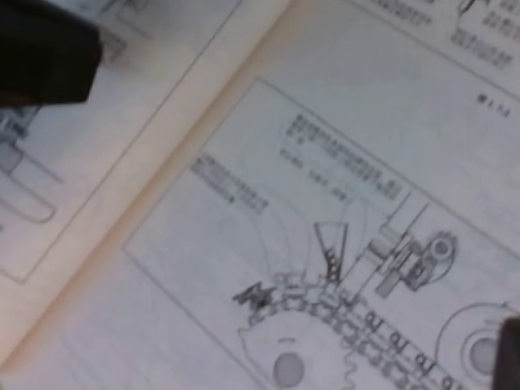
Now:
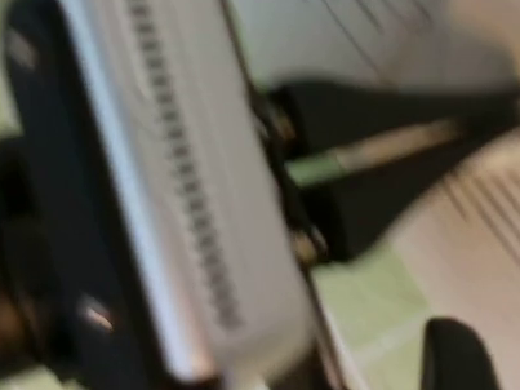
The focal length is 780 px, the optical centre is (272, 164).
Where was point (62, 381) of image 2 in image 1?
out of view
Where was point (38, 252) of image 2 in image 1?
out of view
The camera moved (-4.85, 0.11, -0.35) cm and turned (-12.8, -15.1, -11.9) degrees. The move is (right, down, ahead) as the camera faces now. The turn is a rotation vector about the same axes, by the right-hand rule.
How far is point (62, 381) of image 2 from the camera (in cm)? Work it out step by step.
In image 1: out of view, so can't triangulate
Depth by eye ≈ 18.0 cm
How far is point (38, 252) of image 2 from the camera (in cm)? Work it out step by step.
In image 1: out of view, so can't triangulate
Depth by eye ≈ 16.5 cm
